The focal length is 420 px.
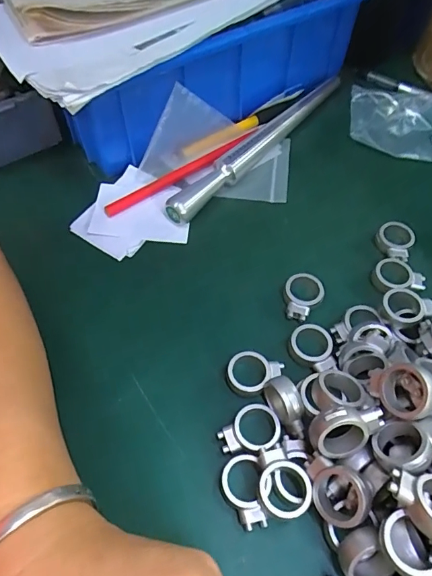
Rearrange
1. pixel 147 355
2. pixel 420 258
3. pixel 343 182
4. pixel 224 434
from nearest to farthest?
1. pixel 224 434
2. pixel 147 355
3. pixel 420 258
4. pixel 343 182

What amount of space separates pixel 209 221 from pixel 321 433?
0.188 meters

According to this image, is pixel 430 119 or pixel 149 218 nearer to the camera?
pixel 149 218

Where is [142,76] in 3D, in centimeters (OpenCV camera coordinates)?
(-5.0, -14.5, 28.8)

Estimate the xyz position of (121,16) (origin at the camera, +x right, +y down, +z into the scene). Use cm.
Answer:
(-7.0, -20.0, 31.0)

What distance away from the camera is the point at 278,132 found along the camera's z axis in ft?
1.199

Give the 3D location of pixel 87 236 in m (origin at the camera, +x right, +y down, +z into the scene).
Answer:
(-0.097, -0.039, 0.319)

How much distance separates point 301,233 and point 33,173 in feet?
0.770

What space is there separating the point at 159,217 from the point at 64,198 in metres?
0.086

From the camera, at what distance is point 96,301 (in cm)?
29.7

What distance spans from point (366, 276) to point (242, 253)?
0.088 metres

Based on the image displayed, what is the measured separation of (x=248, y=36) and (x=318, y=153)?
112 millimetres

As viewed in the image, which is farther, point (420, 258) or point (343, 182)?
point (343, 182)

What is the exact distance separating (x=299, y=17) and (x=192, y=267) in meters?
0.220

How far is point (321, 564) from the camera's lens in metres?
0.202

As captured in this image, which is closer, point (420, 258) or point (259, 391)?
point (259, 391)

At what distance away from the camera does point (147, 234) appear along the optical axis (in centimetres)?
31.6

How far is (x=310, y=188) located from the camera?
0.348 m

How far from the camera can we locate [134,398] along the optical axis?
251mm

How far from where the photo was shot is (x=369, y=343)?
0.788 feet

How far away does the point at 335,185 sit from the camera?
1.148 feet

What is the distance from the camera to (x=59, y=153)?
0.370 m

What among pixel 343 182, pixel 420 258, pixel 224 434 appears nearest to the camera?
pixel 224 434
